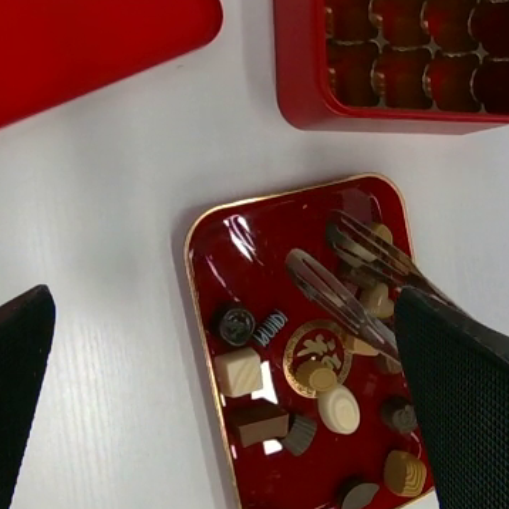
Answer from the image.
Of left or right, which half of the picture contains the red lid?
left

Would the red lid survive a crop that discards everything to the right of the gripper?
yes

